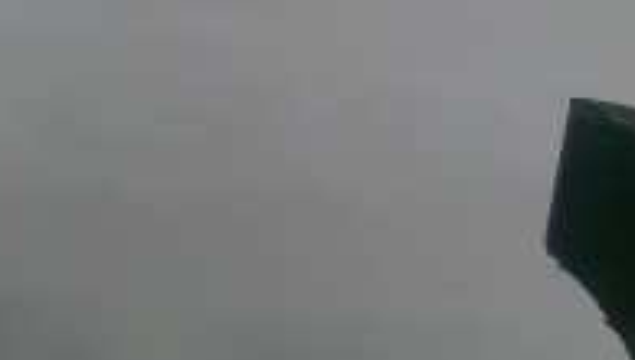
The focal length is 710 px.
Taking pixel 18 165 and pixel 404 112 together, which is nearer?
pixel 18 165

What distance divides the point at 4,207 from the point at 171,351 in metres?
0.04

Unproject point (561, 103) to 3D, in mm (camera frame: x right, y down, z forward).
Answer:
(55, -18, 174)

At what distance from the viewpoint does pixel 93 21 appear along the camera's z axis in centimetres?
15.2

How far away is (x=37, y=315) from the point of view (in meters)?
0.12

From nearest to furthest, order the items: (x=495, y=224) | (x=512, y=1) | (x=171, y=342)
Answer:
1. (x=171, y=342)
2. (x=495, y=224)
3. (x=512, y=1)

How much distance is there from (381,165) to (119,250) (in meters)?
0.06

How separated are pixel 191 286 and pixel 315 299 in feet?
0.08

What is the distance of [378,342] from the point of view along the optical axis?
0.14 metres

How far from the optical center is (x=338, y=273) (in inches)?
5.59

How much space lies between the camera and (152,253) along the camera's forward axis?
13.5 centimetres

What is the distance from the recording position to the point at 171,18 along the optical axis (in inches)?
6.21

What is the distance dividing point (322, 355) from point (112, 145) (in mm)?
58

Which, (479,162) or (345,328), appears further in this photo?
(479,162)

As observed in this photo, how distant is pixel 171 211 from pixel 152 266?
0.039 ft

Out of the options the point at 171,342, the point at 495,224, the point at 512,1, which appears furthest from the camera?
the point at 512,1

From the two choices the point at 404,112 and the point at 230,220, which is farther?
the point at 404,112

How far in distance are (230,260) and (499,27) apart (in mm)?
90

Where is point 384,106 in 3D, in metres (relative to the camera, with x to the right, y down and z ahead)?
(0.014, -0.016, 0.162)

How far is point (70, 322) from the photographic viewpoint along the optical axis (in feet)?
0.41

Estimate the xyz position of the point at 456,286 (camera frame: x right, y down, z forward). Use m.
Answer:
(0.026, 0.020, 0.147)

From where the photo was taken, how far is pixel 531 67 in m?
0.18

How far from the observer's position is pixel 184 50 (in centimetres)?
15.5
